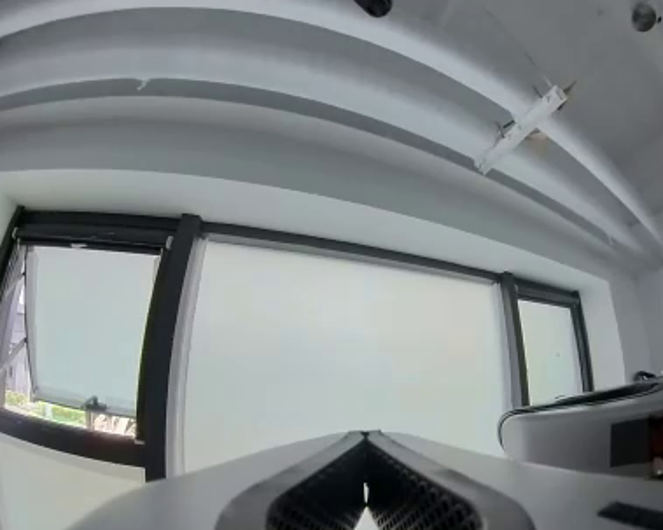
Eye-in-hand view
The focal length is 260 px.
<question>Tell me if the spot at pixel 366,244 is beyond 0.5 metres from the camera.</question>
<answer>yes</answer>
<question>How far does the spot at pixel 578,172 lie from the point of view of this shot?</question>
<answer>Its depth is about 0.964 metres.</answer>
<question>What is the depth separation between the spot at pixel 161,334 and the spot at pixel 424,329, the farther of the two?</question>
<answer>Depth difference is 0.357 metres.</answer>
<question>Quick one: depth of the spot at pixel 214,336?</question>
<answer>I'd estimate 0.942 metres.</answer>
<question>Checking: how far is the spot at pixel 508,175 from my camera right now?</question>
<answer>Its depth is about 1.003 metres.</answer>
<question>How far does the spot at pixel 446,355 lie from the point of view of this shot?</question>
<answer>It's 1.149 metres away.</answer>
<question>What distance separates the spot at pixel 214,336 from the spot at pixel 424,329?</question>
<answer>Roughly 0.916 metres in a straight line.</answer>
